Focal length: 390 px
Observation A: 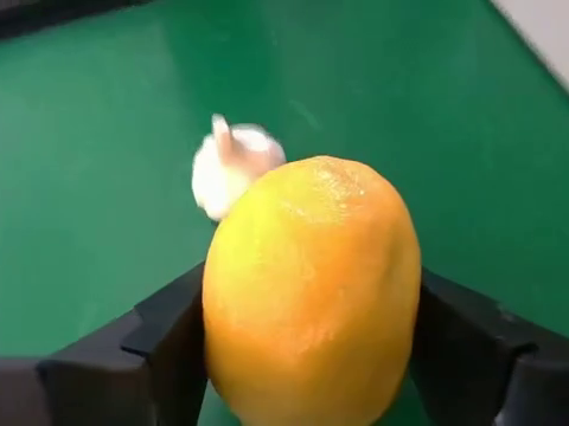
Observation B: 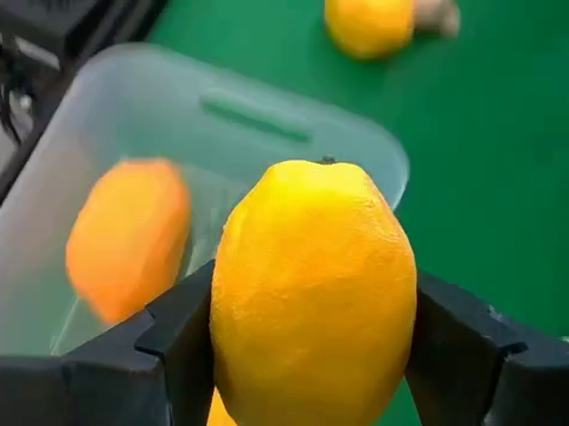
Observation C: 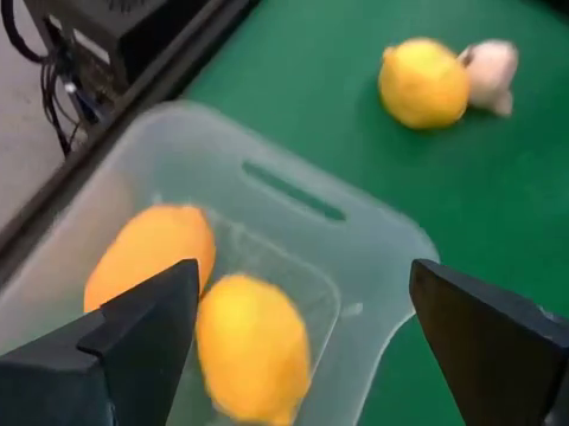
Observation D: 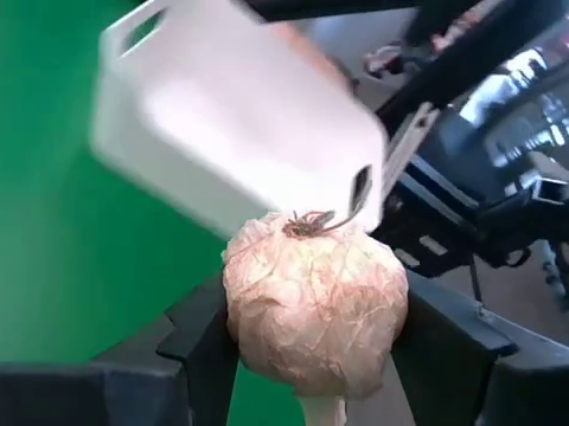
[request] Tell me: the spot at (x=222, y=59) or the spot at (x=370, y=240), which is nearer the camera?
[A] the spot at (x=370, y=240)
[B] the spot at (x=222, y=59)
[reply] A
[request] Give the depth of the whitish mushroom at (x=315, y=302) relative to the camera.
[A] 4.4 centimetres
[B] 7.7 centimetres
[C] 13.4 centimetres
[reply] B
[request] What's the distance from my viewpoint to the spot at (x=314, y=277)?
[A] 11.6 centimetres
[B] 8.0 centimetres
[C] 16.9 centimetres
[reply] B
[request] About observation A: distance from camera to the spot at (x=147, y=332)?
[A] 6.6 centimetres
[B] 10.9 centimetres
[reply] A
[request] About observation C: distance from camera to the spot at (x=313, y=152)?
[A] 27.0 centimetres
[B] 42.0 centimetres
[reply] A
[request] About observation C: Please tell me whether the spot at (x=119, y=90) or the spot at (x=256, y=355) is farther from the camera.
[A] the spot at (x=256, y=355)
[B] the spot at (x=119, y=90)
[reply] B
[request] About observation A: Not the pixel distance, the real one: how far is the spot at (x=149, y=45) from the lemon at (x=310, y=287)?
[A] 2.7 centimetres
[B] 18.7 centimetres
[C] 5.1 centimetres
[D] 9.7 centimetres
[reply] B
